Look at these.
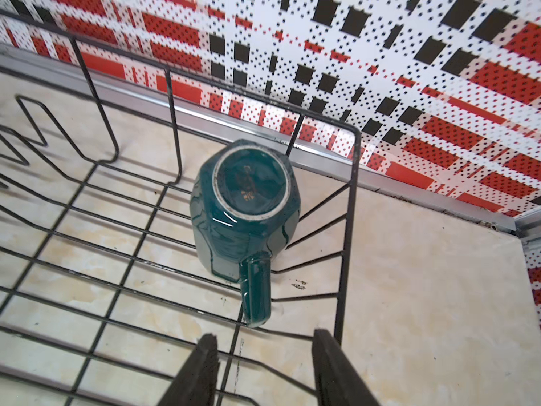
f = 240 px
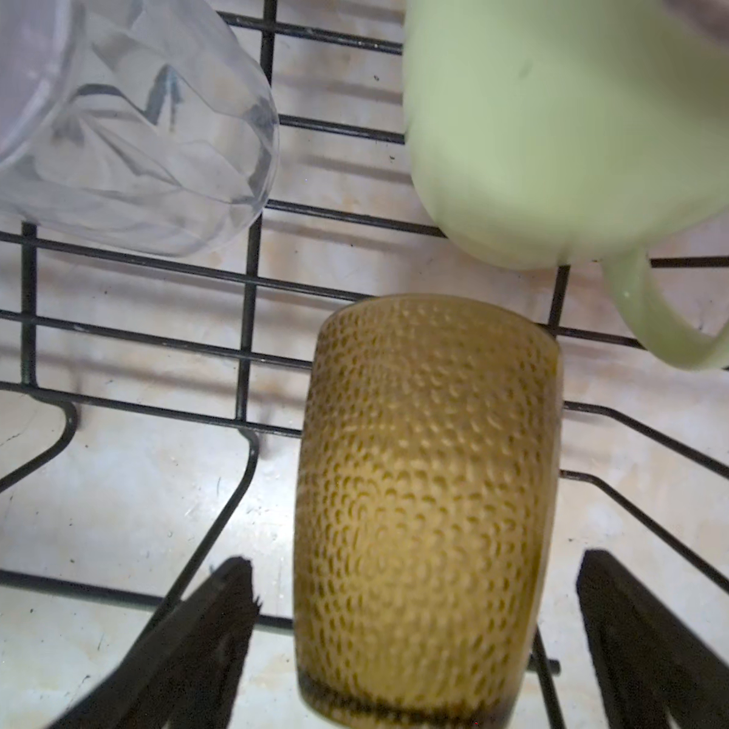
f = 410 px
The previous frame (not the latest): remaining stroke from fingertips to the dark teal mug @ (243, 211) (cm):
6.1
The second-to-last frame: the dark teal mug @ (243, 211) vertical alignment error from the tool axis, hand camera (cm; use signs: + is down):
-2.7
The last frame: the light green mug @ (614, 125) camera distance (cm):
5.0
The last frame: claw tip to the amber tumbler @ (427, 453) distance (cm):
3.5
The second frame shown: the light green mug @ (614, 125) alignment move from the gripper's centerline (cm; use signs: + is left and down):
(-2.5, -8.9)
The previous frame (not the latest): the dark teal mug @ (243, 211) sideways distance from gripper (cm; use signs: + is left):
1.0
